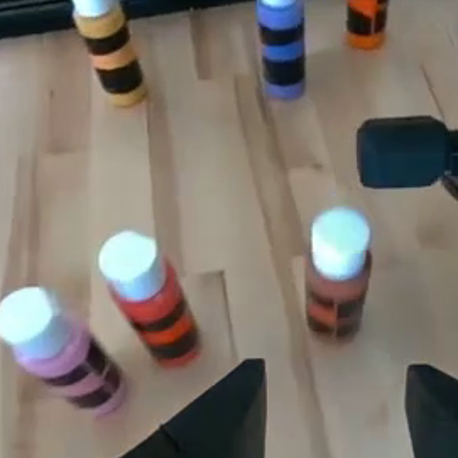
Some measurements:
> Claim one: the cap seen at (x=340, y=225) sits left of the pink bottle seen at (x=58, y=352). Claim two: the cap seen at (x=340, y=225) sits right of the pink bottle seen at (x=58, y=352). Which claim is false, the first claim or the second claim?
The first claim.
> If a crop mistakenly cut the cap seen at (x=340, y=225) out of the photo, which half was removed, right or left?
Right.
